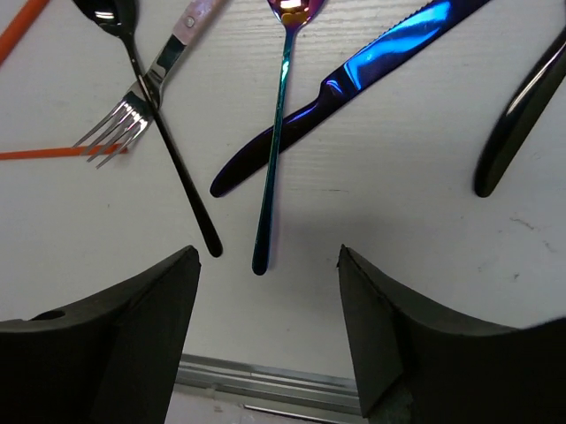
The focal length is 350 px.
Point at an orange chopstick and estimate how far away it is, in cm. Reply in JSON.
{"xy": [24, 15], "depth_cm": 22.2}
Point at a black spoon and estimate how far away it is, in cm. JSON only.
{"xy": [115, 17], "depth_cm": 20.2}
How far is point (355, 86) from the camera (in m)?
0.198
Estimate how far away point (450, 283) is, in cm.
23.1
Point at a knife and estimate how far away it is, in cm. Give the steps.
Location: (525, 108)
Opposite edges: (508, 103), (536, 120)
Size in the image = sqrt((536 - 508)^2 + (120 - 103)^2) = 33 px
True size: about 1.7 cm
Depth = focal length * true size / size in the image = 350 * 1.7 / 33 = 18.0 cm
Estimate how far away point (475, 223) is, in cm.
21.3
